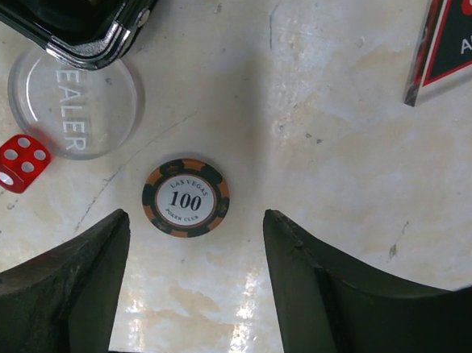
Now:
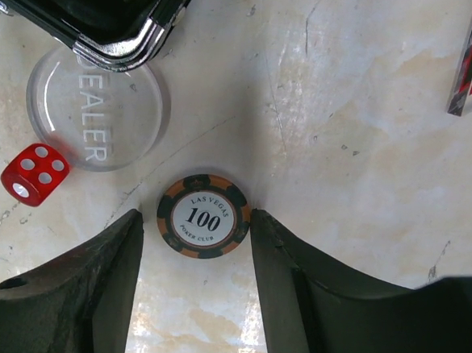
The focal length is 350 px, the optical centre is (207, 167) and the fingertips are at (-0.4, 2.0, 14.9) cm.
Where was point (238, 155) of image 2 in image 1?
[211, 143]
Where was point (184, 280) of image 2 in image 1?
[163, 259]
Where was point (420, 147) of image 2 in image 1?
[379, 135]
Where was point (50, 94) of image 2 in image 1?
[30, 88]
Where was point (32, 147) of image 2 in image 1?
[15, 138]
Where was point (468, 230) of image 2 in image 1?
[425, 212]
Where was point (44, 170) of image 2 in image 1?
[27, 159]
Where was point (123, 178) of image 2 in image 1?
[102, 166]
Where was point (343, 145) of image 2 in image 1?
[307, 134]
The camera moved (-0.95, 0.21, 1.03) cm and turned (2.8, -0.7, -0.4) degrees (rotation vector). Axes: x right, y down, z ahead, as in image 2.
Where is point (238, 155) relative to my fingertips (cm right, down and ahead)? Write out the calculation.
Match in image 1: (211, 143)
Lens distortion: small
Corrected for the turn = (211, 143) rotated by (-2.8, 0.7, 0.4) degrees = (215, 160)
Parallax in x = 215 - 238 = -23 px
Pixels from centre = 215 - 207 = 8 px
Depth = (focal length * move right - pixels from centre * move ahead) / parallax = (350 * (-0.95) - 8 * 1.03) / (-23) = (-332.5 - 8.24) / (-23) = -340.74 / (-23) = 14.8 cm
Right of the camera = (x - centre x) * depth / focal length = (238 - 207) * 14.8 / 350 = 1.3 cm
Down from the camera = (y - centre y) * depth / focal length = (155 - 167) * 14.8 / 350 = -0.5 cm
Offset = (right, down, depth) - fingertips = (1.3, -0.5, 14.8) - (-0.4, 2.0, 14.9) = (1.7, -2.5, -0.1) cm
Between the fingers? no
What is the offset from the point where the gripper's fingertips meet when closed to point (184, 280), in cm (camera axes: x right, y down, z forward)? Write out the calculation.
Match in image 1: (163, 259)
Lens distortion: small
Corrected for the turn = (163, 259) rotated by (-2.8, 0.7, 0.4) degrees = (166, 277)
Parallax in x = 166 - 184 = -18 px
Pixels from centre = 166 - 207 = -41 px
Depth = (focal length * move right - pixels from centre * move ahead) / parallax = (350 * (-0.95) - (-41) * 1.03) / (-18) = (-332.5 - (-42.23)) / (-18) = -290.27 / (-18) = 16.1 cm
Right of the camera = (x - centre x) * depth / focal length = (184 - 207) * 16.1 / 350 = -1.1 cm
Down from the camera = (y - centre y) * depth / focal length = (280 - 167) * 16.1 / 350 = 5.2 cm
Offset = (right, down, depth) - fingertips = (-1.1, 5.2, 16.1) - (-0.4, 2.0, 14.9) = (-0.7, 3.2, 1.2) cm
Between the fingers? no
